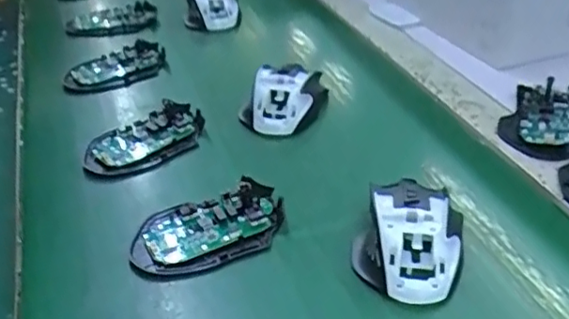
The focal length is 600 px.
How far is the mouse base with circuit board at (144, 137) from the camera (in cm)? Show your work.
Endpoints: (84, 170), (201, 112)
Real span: about 12.0 cm
Apparent span = sqrt((201 - 84)^2 + (170 - 112)^2) = 131 px
Depth = focal length * real span / apparent span = 600 * 12.0 / 131 = 55.0 cm
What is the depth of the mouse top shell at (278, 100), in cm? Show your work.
Endpoints: (249, 100), (327, 100)
Real span: about 7.6 cm
Apparent span = 327 - 249 = 78 px
Depth = focal length * real span / apparent span = 600 * 7.6 / 78 = 58.5 cm
